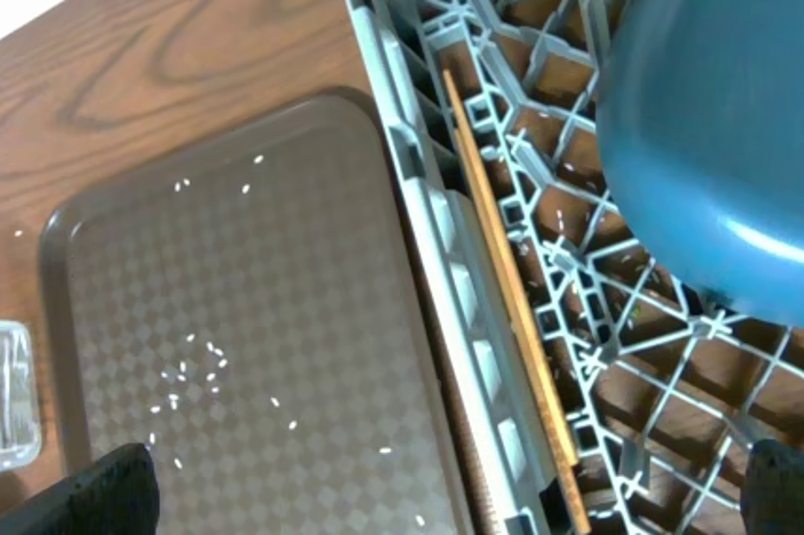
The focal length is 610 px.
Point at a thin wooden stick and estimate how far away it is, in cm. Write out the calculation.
Location: (470, 158)
Opposite edges: (446, 70), (587, 531)
Span in pixels = √((587 - 446)² + (531 - 70)²) = 482 px
Real span ≈ 27.4 cm
Distance from the camera = focal length × real span / span in pixels = 610 × 27.4 / 482 = 34.7 cm
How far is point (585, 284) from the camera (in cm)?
34.7
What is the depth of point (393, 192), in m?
0.399
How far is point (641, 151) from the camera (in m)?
0.258
